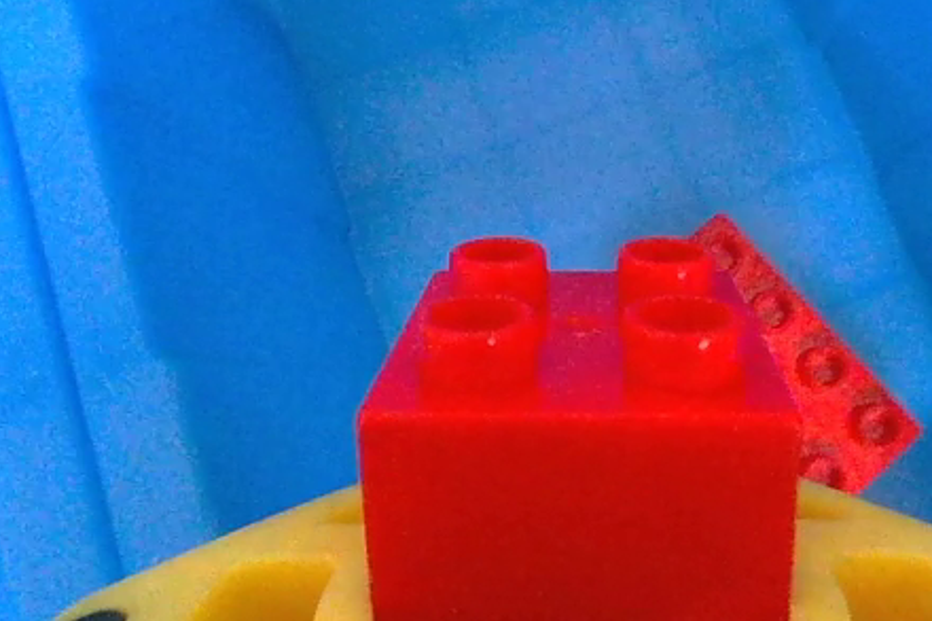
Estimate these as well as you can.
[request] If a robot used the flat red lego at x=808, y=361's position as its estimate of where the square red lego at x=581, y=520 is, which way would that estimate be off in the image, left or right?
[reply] Right.
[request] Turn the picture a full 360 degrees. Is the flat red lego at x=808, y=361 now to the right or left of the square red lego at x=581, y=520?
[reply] Right.
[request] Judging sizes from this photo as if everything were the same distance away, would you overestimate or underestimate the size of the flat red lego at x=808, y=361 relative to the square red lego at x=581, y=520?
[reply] Underestimate.
